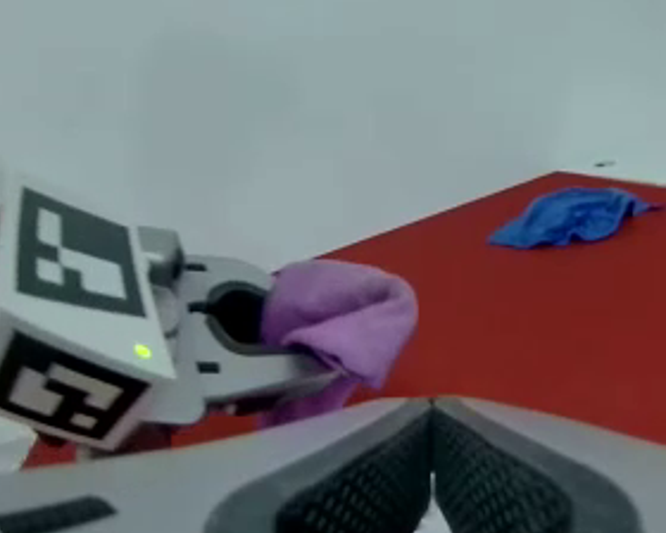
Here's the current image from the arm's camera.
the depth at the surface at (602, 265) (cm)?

39.9 cm.

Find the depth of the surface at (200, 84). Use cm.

The camera is 70.6 cm from the surface at (200, 84).

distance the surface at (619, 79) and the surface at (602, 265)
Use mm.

I'd say 841 mm.

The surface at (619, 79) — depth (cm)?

Somewhere near 77.2 cm.

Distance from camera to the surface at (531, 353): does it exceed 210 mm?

Yes.

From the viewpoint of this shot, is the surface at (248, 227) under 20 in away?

No.

